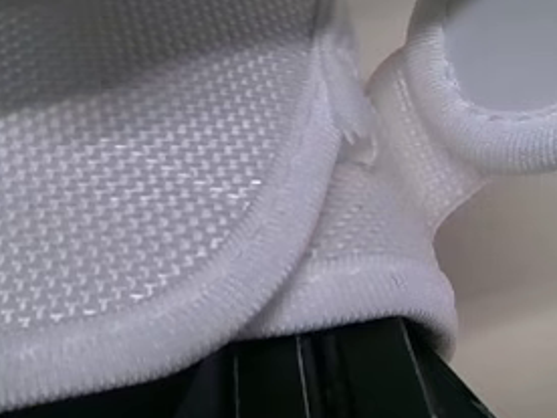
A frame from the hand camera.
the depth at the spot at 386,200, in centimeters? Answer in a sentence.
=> From the lens, the spot at 386,200 is about 8.6cm away.
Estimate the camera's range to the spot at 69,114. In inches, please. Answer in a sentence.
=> The z-distance from the camera to the spot at 69,114 is 3.0in.
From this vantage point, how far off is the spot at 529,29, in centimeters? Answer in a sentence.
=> The spot at 529,29 is at a depth of 8.7cm.
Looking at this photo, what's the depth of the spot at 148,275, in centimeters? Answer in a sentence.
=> From the lens, the spot at 148,275 is about 6.8cm away.
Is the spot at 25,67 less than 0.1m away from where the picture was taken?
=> yes
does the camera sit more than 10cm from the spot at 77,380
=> no
